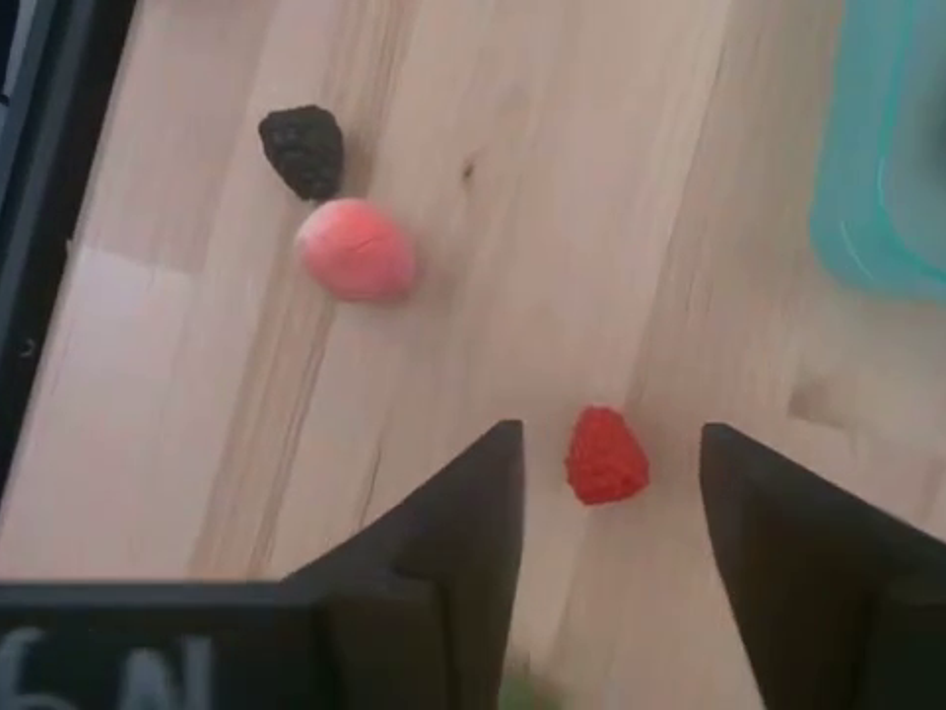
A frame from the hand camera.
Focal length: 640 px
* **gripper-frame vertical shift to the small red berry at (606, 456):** 3 cm down
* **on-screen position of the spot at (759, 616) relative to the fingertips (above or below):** below
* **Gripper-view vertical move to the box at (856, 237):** up
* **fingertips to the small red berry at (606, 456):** 6 cm
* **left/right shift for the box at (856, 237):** 8 cm to the right
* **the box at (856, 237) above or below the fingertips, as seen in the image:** above
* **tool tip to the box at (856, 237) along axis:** 9 cm
